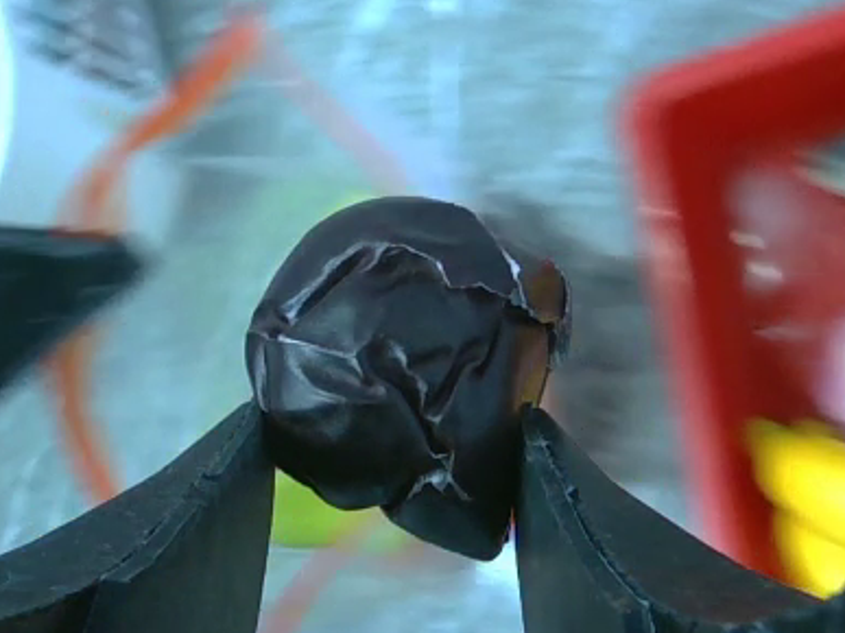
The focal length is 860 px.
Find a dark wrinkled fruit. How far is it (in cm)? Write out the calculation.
Pixel: (402, 337)
Opposite edges: (354, 507), (448, 204)
Size in pixels = √((448 - 354)² + (507 - 204)²) = 317 px
Physical size ≈ 5.1 cm
Distance from the camera = focal length · physical size / size in pixels = 860 · 5.1 / 317 = 13.8 cm
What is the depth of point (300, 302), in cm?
13.2
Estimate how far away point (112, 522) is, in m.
0.093
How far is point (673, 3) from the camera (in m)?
0.418
